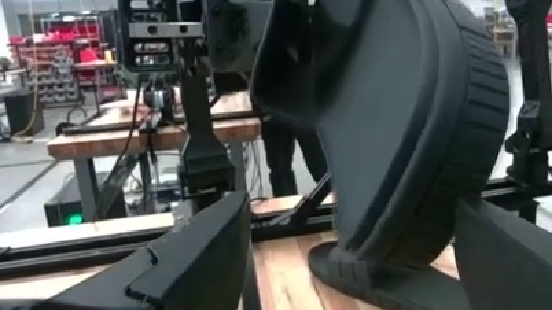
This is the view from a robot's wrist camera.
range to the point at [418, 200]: 0.113 metres.
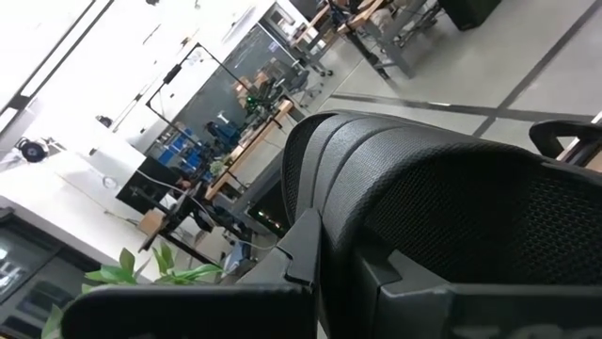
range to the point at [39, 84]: 2.342 metres.
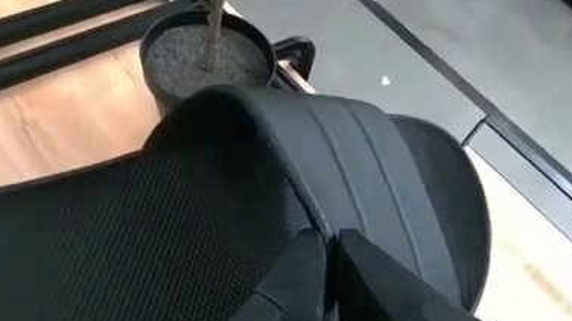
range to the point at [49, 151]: 0.456 metres.
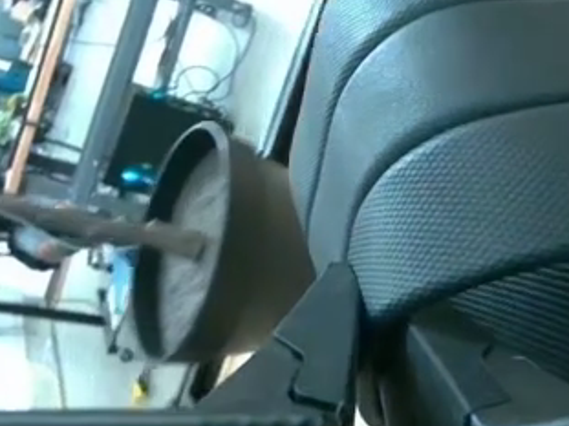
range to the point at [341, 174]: 0.110 metres.
